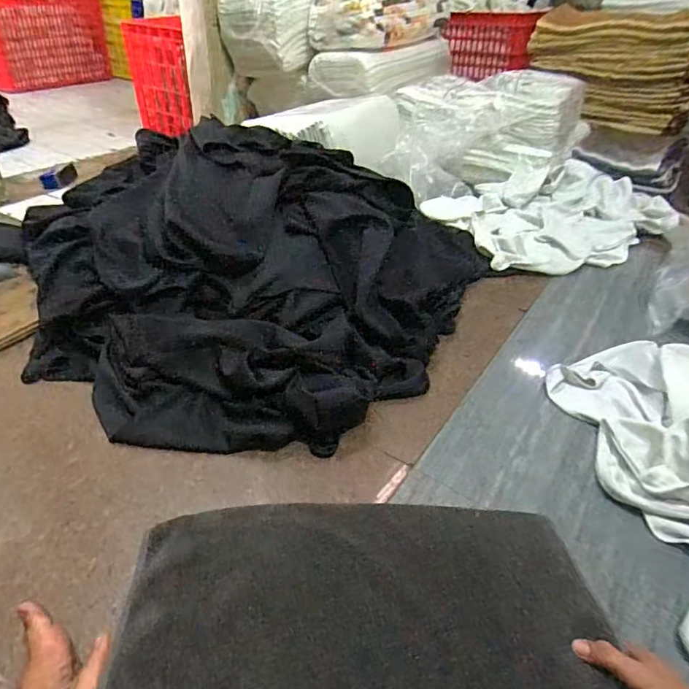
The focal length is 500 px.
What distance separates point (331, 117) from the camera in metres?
2.254

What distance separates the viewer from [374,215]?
1.194m

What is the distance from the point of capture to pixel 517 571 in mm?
551

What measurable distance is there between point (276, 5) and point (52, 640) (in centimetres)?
238.5

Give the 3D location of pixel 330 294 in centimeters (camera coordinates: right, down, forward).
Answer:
(-3.0, -10.6, 107.1)

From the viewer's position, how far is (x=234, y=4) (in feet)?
7.205

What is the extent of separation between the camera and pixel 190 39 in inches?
93.42

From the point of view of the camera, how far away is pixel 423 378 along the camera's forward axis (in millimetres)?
1018

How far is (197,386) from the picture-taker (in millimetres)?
913

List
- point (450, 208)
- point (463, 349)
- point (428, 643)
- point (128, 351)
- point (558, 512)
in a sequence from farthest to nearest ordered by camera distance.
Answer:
1. point (450, 208)
2. point (463, 349)
3. point (128, 351)
4. point (558, 512)
5. point (428, 643)

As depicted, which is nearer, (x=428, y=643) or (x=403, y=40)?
(x=428, y=643)

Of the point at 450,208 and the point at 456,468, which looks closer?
the point at 456,468

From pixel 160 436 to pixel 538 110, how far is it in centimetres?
182.2

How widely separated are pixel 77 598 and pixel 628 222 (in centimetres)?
190.1

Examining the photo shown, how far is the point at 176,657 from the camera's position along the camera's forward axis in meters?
0.459

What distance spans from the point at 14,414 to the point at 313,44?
6.593 ft

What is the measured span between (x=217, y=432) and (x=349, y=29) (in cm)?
196.6

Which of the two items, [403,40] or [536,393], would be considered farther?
[403,40]

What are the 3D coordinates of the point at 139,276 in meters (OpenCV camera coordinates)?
(-0.456, -0.151, 1.105)

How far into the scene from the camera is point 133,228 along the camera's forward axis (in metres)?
1.151

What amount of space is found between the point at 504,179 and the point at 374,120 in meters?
0.663

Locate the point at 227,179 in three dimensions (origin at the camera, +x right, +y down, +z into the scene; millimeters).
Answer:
(-278, -388, 1182)

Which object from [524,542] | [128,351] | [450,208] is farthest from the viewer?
[450,208]
